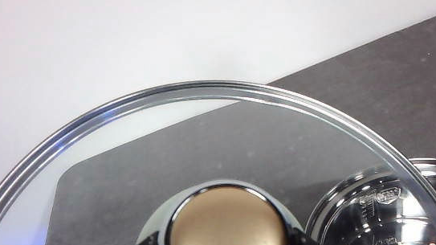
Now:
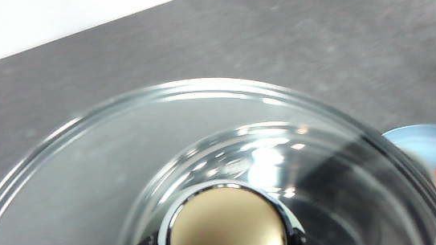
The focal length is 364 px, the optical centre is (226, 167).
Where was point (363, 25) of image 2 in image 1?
out of view
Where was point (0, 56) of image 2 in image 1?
[196, 110]
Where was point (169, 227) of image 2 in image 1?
moved
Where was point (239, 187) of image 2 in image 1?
moved
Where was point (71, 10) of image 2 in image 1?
[248, 74]
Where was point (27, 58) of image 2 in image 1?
[213, 111]
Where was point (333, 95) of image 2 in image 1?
out of view
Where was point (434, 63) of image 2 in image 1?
out of view
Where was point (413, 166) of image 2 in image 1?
out of view
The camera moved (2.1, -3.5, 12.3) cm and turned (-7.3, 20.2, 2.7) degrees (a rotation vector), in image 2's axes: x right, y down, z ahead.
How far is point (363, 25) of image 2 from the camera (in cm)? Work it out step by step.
Same point in image 1: out of view, so can't triangulate
Depth ≈ 64.0 cm
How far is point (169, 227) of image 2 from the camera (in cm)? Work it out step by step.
Same point in image 1: it moved, so can't triangulate
Depth ≈ 11.2 cm
